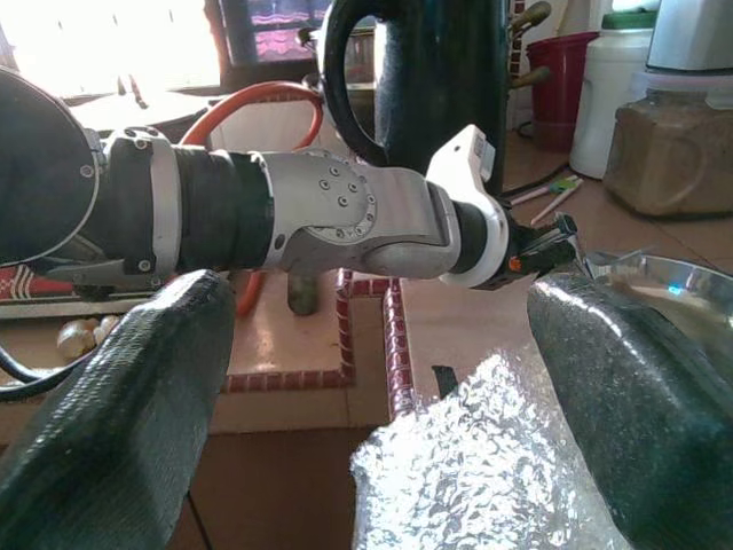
With the spot at (138, 248) as zero, what's the depth of the spot at (501, 112)? Round it. Tell me briefly. -> My estimate is 0.32 m.
nearer the camera? the spot at (578, 437) or the spot at (641, 225)
Tell me briefly. -> It looks like the spot at (578, 437) is nearer.
Compared with the spot at (489, 24), is the spot at (559, 370) closer to the camera? (yes/no) -> Yes
the depth at the spot at (179, 394)? Round it. Tell me briefly. -> That's 0.07 m.
